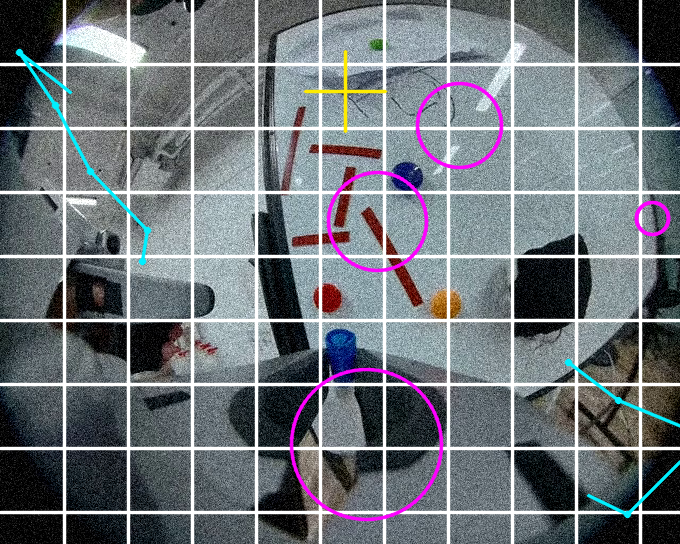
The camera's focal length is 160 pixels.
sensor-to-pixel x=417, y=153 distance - 13.1 cm.
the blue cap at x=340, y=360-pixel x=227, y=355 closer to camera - The blue cap at x=340, y=360.
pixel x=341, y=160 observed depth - 15.0 cm.
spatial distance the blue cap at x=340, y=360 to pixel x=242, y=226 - 156.7 cm.
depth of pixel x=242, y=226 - 129.8 cm.
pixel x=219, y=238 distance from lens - 140.0 cm.
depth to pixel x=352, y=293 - 15.9 cm.
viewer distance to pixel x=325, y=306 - 16.0 cm.
